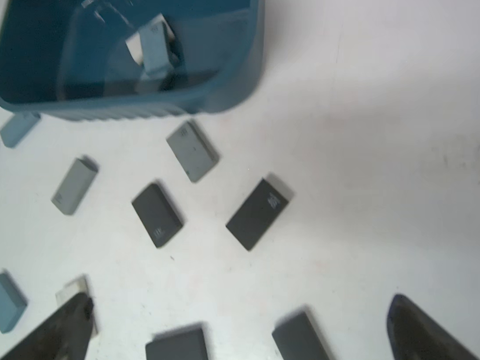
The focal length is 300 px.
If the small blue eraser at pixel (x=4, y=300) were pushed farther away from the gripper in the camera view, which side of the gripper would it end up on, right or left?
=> left
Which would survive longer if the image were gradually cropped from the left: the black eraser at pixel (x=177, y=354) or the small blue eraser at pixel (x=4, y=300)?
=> the black eraser
